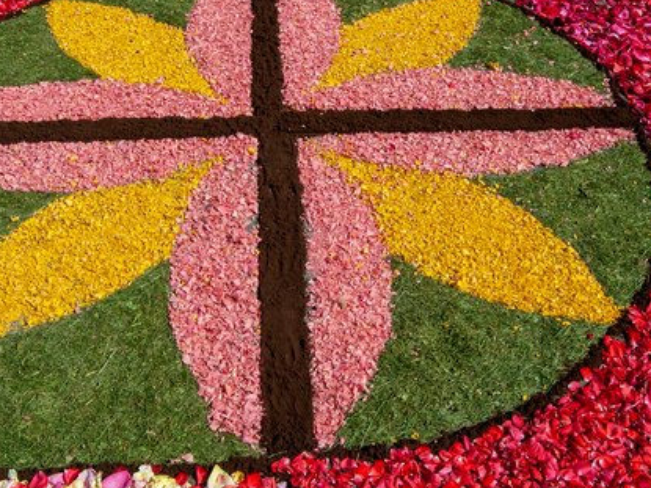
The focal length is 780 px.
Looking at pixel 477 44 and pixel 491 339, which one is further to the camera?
pixel 477 44

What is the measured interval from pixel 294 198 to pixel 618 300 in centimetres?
181

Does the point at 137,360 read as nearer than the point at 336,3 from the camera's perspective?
Yes

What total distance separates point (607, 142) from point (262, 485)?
307cm

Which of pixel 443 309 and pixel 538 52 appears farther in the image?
pixel 538 52

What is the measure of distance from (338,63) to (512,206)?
1.68m

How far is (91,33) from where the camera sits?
5549 mm

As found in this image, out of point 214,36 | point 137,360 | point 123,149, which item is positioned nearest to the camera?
point 137,360

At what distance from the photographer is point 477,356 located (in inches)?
151

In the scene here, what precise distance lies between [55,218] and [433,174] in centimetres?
220

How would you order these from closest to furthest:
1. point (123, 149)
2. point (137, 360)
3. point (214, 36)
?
point (137, 360)
point (123, 149)
point (214, 36)

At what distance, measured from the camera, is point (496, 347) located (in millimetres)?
3874

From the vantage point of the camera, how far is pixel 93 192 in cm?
444

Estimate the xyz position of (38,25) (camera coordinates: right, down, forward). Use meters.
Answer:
(-2.13, -1.61, 5.60)

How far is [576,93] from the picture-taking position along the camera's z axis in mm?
5247

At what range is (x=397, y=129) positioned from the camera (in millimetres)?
4920

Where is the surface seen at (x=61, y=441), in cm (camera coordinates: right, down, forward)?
(-117, 88, 345)

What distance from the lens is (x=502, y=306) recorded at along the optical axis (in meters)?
4.03

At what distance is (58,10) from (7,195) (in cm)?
203

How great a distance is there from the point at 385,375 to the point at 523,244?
116cm

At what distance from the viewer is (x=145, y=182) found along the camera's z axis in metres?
4.52

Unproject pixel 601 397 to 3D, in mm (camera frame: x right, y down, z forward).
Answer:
(1259, 700, 3657)

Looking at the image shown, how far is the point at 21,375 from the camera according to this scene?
3.64m
